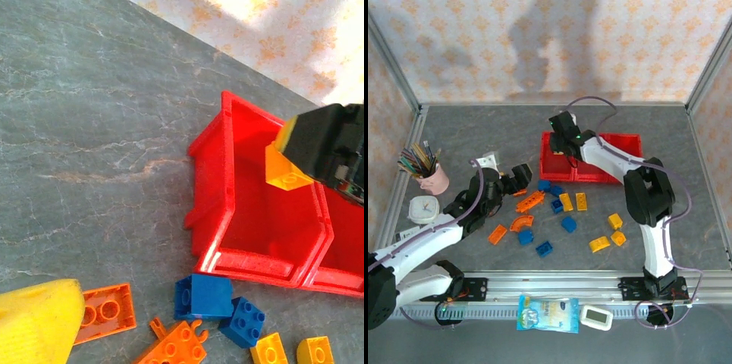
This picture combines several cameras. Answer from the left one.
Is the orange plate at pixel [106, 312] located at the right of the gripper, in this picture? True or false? False
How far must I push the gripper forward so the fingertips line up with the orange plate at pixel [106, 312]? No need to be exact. 8 cm along the approach axis.
